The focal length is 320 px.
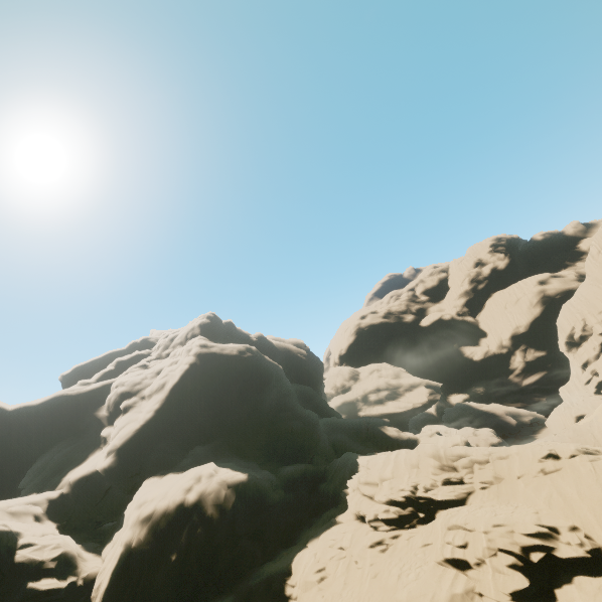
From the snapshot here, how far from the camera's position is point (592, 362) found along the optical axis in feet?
203

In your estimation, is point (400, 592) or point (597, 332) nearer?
point (400, 592)

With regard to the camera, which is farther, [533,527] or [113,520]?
[113,520]

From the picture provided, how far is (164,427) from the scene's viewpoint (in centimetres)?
3349

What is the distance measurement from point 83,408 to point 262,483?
28.4 metres

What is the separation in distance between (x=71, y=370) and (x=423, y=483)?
63.8 metres

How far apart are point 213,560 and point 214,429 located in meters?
16.5

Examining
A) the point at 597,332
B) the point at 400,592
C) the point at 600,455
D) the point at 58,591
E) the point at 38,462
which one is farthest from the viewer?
the point at 597,332

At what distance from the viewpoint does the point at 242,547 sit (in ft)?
69.9

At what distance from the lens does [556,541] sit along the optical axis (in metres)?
13.0

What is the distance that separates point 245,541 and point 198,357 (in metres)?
23.5

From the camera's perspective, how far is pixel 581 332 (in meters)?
62.3

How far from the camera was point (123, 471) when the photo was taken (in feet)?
93.0

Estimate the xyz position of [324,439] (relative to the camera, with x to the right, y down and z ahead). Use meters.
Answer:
(2.88, 17.41, 39.66)

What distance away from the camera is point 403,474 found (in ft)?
73.1

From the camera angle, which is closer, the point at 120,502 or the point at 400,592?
the point at 400,592

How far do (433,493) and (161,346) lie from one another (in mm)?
46696

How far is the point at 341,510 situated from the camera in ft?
79.7

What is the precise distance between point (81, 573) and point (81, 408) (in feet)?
81.1

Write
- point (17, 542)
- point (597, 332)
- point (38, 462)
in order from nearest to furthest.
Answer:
1. point (17, 542)
2. point (38, 462)
3. point (597, 332)

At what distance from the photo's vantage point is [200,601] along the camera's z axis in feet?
61.0

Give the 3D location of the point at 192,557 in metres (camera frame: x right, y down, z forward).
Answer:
(-6.66, 15.80, 19.35)

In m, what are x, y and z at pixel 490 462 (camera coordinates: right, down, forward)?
(12.16, 10.49, 20.56)
